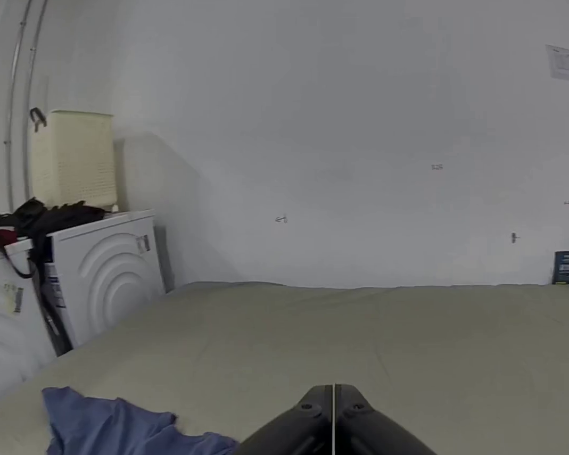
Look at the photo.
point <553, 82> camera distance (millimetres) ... 830
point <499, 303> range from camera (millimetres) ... 797
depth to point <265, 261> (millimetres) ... 1335
